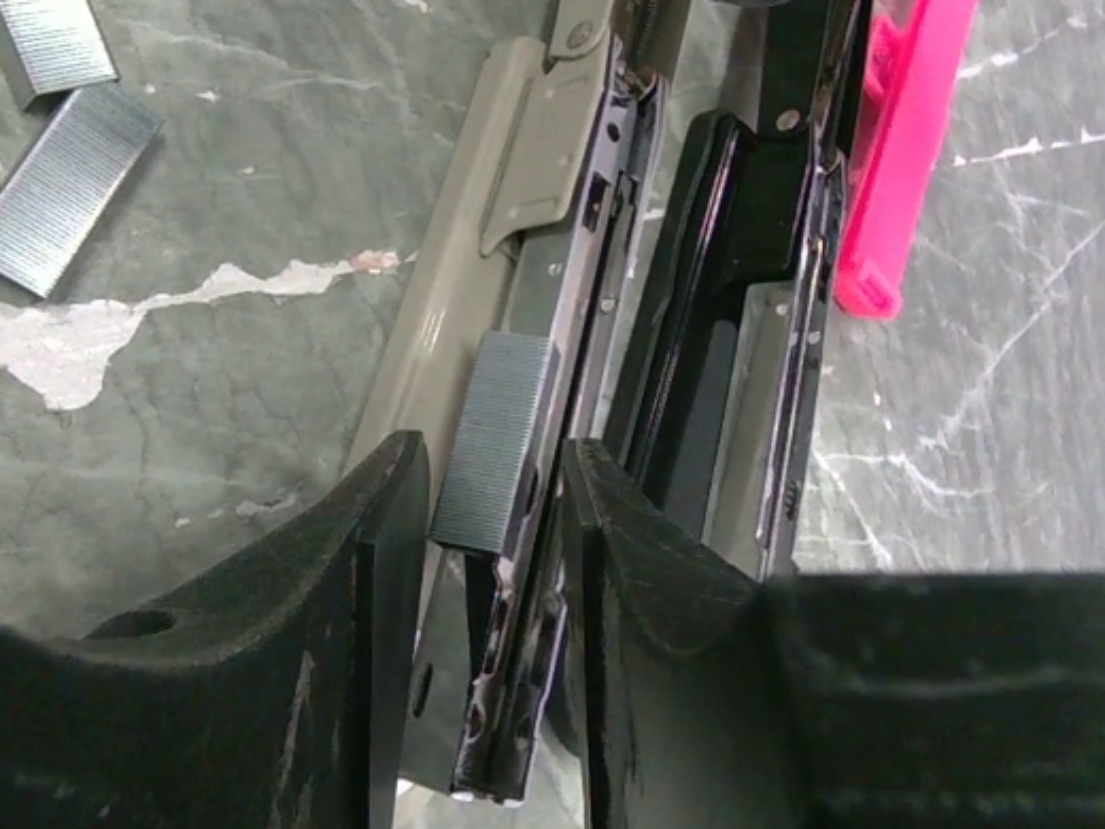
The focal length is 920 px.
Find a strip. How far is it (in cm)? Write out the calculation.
Position in the image: (47, 207)
Endpoints: (3, 274), (126, 95)
Apparent size = sqrt((126 - 3)**2 + (274 - 95)**2) = 217 px
True size ~ 3.1 cm
Distance from the camera = focal length * true size / apparent size = 920 * 3.1 / 217 = 13.1 cm
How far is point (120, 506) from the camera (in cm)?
13.6
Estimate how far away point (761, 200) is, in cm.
22.1
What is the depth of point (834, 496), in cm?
27.0
